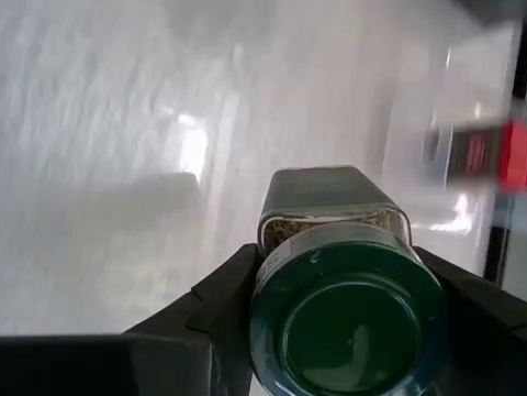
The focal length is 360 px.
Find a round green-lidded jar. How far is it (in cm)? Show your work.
Location: (348, 322)
Edges: (251, 309), (445, 309)
Size in the image = 445 - 251 = 194 px
Real size: about 4.2 cm
Depth = focal length * real size / size in the image = 360 * 4.2 / 194 = 7.8 cm
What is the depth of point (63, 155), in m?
0.22
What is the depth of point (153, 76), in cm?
24.9
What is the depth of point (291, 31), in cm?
31.1
